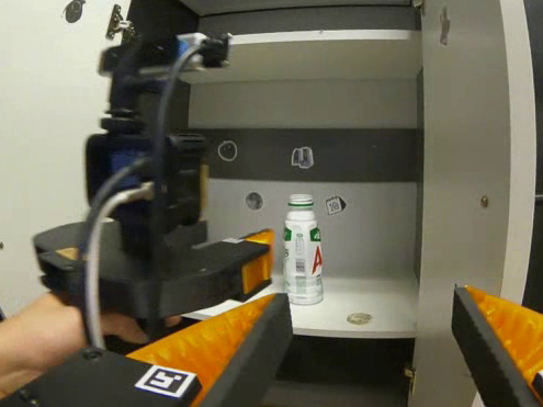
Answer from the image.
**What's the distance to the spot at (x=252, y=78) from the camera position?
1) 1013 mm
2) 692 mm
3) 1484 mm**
2

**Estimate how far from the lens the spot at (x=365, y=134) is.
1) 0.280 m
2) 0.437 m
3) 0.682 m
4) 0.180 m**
3

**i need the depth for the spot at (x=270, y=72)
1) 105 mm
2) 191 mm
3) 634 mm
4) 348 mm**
3

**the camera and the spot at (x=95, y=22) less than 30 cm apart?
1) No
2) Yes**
1

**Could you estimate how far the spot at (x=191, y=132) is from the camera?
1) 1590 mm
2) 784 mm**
2

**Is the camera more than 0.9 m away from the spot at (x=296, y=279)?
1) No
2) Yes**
1

